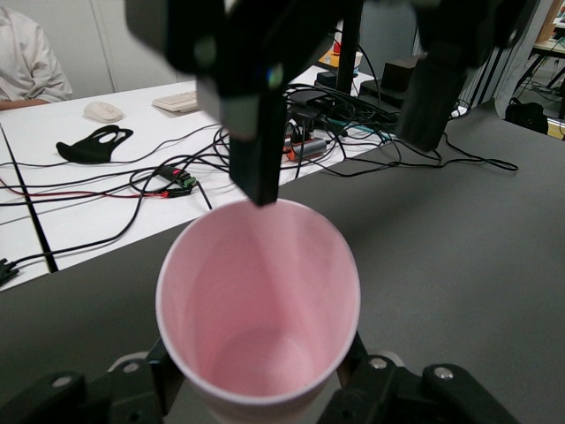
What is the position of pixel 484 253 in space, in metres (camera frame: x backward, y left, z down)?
(-0.541, -0.317, 0.061)

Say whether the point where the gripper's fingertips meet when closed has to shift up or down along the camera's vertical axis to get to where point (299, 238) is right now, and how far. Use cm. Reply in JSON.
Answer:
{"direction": "up", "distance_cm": 5.3}

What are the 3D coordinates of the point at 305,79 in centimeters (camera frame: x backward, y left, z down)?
(-127.2, -7.4, -51.0)

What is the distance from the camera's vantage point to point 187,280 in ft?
0.442

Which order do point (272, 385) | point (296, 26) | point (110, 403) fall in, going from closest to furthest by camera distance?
point (110, 403)
point (296, 26)
point (272, 385)

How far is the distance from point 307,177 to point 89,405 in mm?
617

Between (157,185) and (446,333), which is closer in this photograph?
(446,333)

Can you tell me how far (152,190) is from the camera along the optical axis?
63.5 centimetres

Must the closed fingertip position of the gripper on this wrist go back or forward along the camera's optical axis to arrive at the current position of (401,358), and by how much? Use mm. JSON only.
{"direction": "forward", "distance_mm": 227}

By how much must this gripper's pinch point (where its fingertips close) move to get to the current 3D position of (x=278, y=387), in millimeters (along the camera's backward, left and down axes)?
(-9, -7, 25)

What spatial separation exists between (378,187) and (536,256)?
0.284m

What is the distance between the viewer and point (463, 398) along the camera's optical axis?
0.309 feet

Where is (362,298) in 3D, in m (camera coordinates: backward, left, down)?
(-0.459, -0.103, 0.110)

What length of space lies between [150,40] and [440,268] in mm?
503

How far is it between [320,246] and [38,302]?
0.443 metres

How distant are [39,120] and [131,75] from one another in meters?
1.264

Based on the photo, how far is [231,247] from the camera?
152mm

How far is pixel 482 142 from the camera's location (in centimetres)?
88.2

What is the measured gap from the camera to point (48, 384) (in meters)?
0.102

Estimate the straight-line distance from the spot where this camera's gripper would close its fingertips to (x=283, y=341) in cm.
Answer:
2.8

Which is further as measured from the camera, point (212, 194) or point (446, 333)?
point (212, 194)

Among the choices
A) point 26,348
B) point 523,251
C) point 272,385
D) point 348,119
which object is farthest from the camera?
point 348,119

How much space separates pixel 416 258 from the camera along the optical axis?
1.724 ft

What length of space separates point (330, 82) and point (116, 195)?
72.7cm

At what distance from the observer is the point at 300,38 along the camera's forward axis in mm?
120

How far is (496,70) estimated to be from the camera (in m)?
0.989
